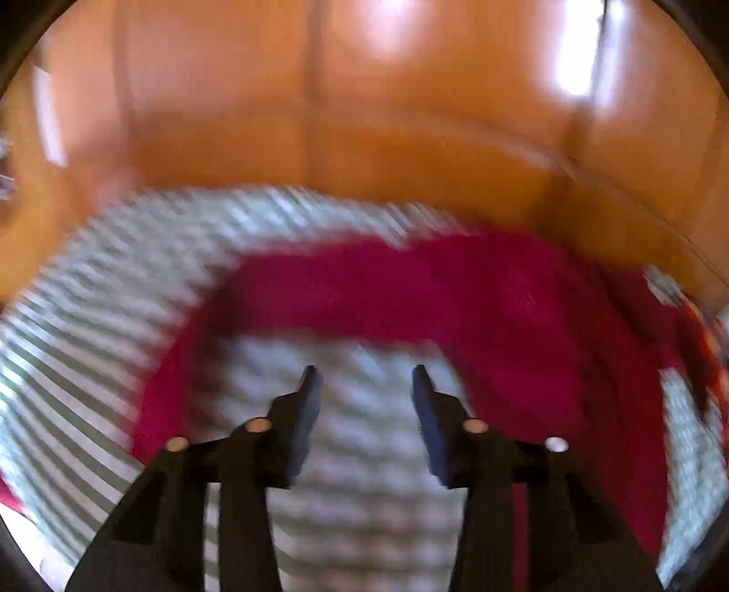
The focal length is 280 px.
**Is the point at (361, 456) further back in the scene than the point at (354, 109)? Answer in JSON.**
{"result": false}

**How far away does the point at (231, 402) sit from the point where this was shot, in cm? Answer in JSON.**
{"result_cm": 20.0}

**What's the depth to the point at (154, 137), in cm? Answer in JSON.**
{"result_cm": 36.6}

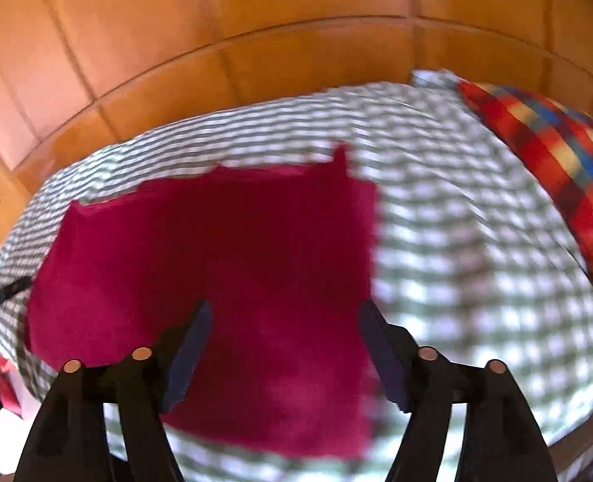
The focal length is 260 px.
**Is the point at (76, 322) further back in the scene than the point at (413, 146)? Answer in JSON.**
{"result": false}

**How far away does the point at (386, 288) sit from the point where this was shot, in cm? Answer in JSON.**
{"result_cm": 18.8}

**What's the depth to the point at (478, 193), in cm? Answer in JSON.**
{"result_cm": 22.7}

